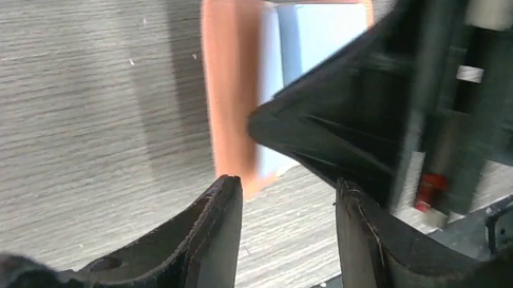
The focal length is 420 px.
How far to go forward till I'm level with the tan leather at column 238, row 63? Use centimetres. 7.9 centimetres
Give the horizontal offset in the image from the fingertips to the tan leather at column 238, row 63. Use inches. 1.0 inches left
